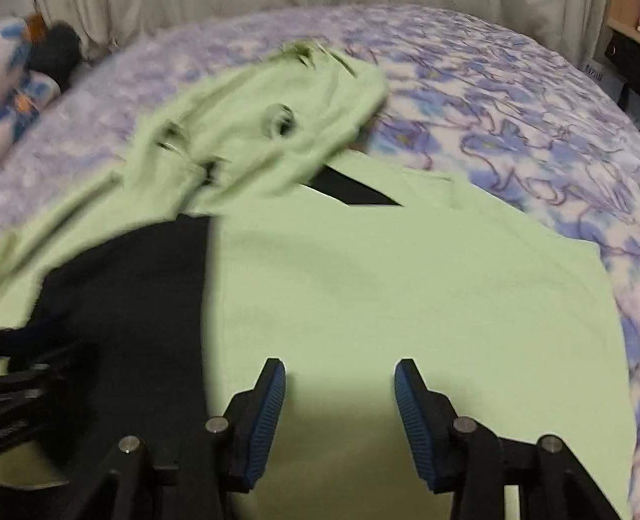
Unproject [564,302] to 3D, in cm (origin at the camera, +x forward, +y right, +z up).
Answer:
(14.3, 15.0, -2.3)

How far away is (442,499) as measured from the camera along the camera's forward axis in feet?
0.30

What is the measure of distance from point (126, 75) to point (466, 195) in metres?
0.75

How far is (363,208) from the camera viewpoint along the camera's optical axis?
19.4 centimetres

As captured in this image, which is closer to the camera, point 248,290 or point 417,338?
point 417,338

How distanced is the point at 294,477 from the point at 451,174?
233 mm

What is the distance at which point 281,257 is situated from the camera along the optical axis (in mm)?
174

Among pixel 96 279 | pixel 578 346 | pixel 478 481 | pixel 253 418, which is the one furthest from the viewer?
pixel 96 279

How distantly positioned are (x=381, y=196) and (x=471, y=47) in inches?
19.65

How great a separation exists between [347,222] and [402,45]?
0.43 metres

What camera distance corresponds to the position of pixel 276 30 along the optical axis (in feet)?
1.70

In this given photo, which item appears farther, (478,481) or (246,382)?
(246,382)

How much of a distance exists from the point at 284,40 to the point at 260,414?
57.9 centimetres

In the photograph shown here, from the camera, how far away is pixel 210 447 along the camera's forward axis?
0.06 metres

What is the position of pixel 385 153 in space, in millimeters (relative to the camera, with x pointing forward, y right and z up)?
(242, 53, 90)

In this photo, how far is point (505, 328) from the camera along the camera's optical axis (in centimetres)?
13.8

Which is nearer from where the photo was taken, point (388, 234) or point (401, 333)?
point (401, 333)

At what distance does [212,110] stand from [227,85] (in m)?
0.06

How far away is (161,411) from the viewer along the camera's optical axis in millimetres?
121

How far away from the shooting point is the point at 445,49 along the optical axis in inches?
16.29

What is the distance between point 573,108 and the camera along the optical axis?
12.43 inches

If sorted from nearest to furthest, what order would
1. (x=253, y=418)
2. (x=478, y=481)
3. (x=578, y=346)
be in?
(x=478, y=481) < (x=253, y=418) < (x=578, y=346)

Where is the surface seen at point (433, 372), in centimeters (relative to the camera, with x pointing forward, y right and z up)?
(12.8, 5.2, -5.2)
